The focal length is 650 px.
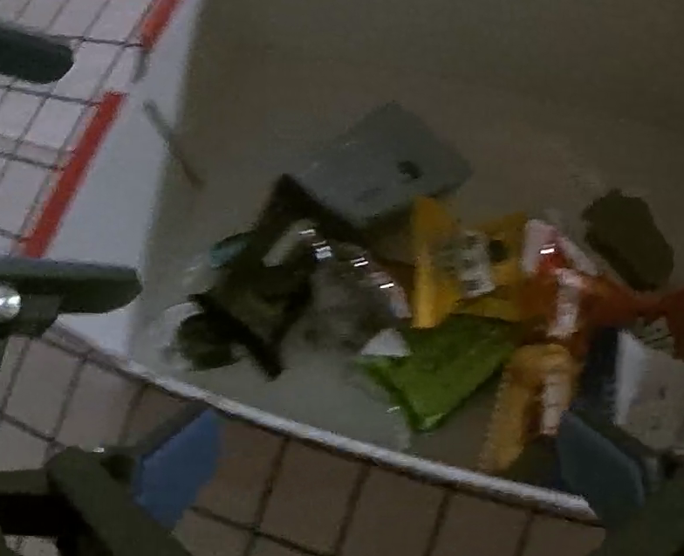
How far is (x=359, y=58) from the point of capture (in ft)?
1.135

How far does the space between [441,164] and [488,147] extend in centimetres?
2.7

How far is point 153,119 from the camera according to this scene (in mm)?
272

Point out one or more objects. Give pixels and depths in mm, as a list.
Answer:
- box (495, 20): 291 mm

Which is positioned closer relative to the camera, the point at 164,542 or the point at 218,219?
the point at 164,542

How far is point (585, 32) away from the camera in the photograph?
10.86 inches

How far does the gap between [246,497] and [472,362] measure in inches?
4.68

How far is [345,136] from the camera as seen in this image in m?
0.331

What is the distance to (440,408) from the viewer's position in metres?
0.266

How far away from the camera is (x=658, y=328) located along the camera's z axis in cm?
24.3

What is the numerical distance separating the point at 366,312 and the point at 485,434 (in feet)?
0.244

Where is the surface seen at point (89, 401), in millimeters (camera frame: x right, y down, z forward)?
(-129, 63, 308)

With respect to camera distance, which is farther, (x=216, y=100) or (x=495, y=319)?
(x=216, y=100)

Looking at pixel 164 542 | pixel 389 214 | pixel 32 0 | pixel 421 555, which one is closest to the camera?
pixel 164 542

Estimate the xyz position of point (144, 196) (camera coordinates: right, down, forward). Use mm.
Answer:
(-89, -36, 282)

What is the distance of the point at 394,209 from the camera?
0.301 meters

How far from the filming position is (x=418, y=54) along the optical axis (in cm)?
32.9

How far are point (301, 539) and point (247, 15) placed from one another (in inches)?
10.51
